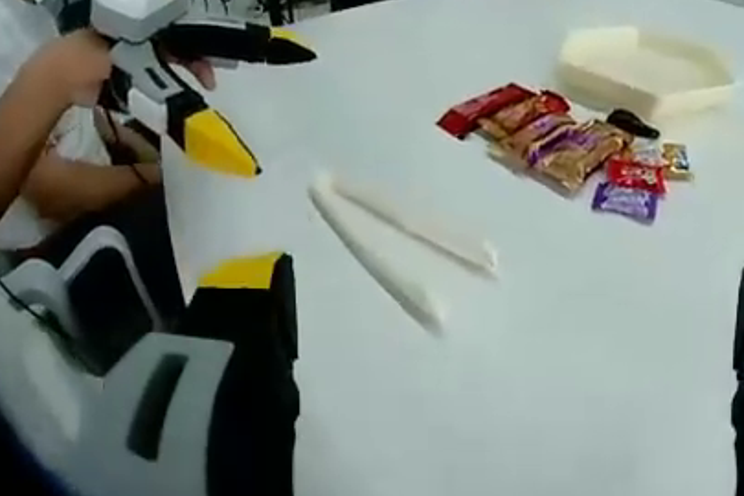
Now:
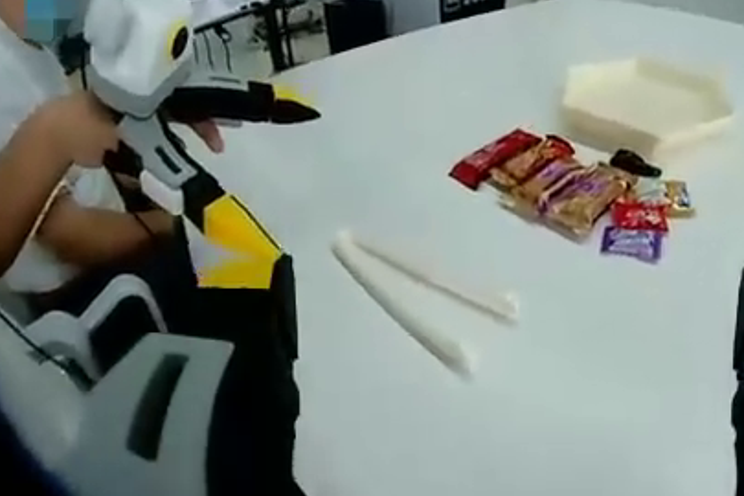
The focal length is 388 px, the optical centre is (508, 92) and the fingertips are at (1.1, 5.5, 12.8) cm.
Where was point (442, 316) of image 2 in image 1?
[418, 268]
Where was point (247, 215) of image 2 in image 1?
[230, 131]
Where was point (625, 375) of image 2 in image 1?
[613, 343]
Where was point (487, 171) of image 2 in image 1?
[477, 121]
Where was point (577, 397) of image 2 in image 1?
[559, 364]
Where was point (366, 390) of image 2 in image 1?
[328, 342]
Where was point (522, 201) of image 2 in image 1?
[511, 151]
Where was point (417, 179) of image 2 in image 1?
[405, 127]
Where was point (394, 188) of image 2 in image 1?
[380, 134]
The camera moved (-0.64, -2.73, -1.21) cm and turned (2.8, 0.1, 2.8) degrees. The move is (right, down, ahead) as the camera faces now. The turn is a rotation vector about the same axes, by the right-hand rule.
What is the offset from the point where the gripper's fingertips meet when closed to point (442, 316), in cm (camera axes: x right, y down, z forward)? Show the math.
Same point in image 1: (418, 268)
Lens distortion: too large to triangulate
Estimated depth ≈ 20.4 cm
Right of the camera ≈ -4.0 cm
Down from the camera ≈ 13.6 cm
Offset = (right, down, depth) − fingertips = (-4.0, 13.6, 20.4) − (1.1, 5.5, 12.8) = (-5.1, 8.1, 7.6) cm
Would closing now pinch that exact spot? no
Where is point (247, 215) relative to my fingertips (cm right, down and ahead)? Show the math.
Same point in image 1: (230, 131)
Lens distortion: too large to triangulate
Estimated depth ≈ 16.9 cm
Right of the camera ≈ -14.3 cm
Down from the camera ≈ 6.8 cm
Offset = (right, down, depth) − fingertips = (-14.3, 6.8, 16.9) − (1.1, 5.5, 12.8) = (-15.4, 1.3, 4.1) cm
Would closing now pinch that exact spot? no
